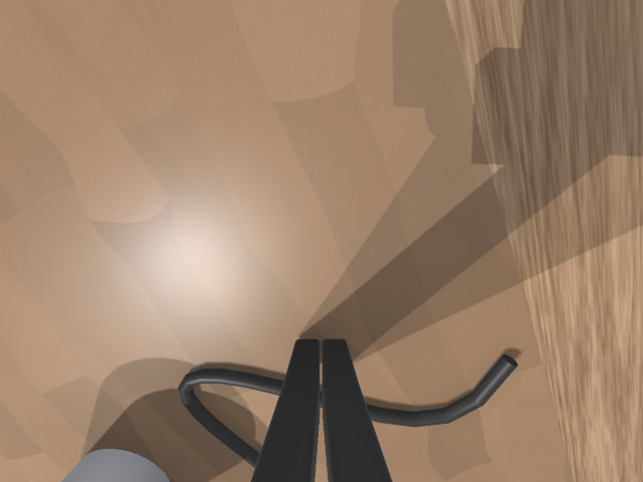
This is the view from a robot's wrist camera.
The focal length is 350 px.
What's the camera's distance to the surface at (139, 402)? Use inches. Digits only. 5.9
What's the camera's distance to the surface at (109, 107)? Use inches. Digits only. 4.1
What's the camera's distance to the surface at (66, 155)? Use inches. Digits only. 4.4
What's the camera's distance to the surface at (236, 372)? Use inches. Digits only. 5.4
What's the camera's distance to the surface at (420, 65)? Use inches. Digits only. 3.7
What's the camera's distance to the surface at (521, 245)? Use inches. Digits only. 4.4
